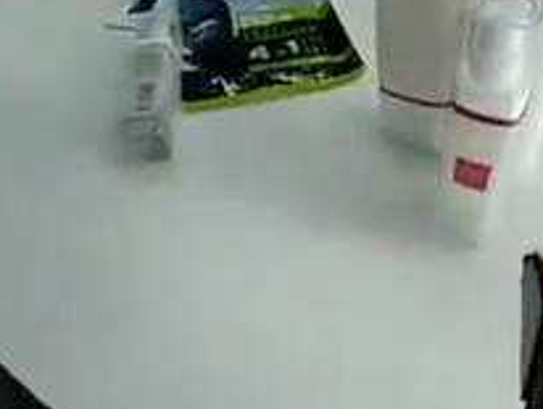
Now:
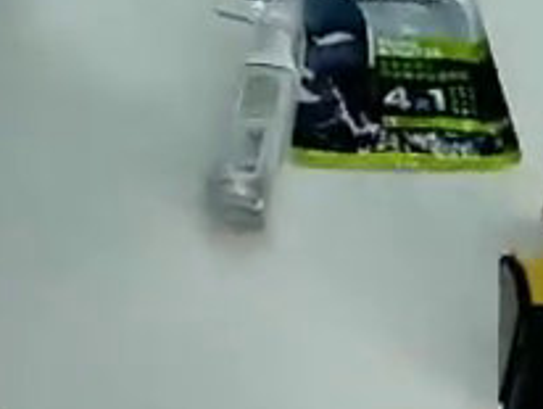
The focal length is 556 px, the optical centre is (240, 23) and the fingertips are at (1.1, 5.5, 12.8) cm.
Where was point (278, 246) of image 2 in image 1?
[182, 169]
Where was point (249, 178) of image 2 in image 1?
[146, 114]
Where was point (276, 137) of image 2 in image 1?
[166, 90]
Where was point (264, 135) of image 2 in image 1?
[155, 87]
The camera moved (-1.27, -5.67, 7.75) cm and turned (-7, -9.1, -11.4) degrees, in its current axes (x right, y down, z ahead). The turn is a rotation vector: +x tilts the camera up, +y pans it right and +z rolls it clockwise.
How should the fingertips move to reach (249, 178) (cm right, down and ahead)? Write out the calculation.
In image 1: (146, 114)
Lens distortion: small
Without the rotation = (146, 114) rotated by (7, 9.1, 11.4) degrees = (226, 34)
Disparity in y = 34 − 178 = -144 px
Pixels from centre = 34 − 23 = 11 px
Depth = (focal length × move down − pixels from centre × move ahead) ÷ disparity = (556 × (-5.67) − 11 × 7.75) ÷ (-144) = (-3152.52 − 85.25) ÷ (-144) = -3237.77 ÷ (-144) = 22.5 cm
Right of the camera = (x − centre x) × depth ÷ focal length = (249 − 240) × 22.5 ÷ 556 = 0.4 cm
Down from the camera = (y − centre y) × depth ÷ focal length = (178 − 23) × 22.5 ÷ 556 = 6.3 cm
From the fingertips = (right, down, depth) − fingertips = (0.4, 6.3, 22.5) − (1.1, 5.5, 12.8) = (-0.7, 0.8, 9.7) cm
Would the fingertips close on that exact spot? no
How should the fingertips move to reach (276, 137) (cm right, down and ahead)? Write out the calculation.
In image 1: (166, 90)
Lens distortion: small
Without the rotation = (166, 90) rotated by (7, 9.1, 11.4) degrees = (250, 15)
Disparity in y = 15 − 137 = -122 px
Pixels from centre = 15 − 23 = -8 px
Depth = (focal length × move down − pixels from centre × move ahead) ÷ disparity = (556 × (-5.67) − (-8) × 7.75) ÷ (-122) = (-3152.52 − (-62)) ÷ (-122) = -3090.52 ÷ (-122) = 25.3 cm
Right of the camera = (x − centre x) × depth ÷ focal length = (276 − 240) × 25.3 ÷ 556 = 1.6 cm
Down from the camera = (y − centre y) × depth ÷ focal length = (137 − 23) × 25.3 ÷ 556 = 5.2 cm
From the fingertips = (right, down, depth) − fingertips = (1.6, 5.2, 25.3) − (1.1, 5.5, 12.8) = (0.5, -0.3, 12.5) cm
Would the fingertips close on that exact spot? no
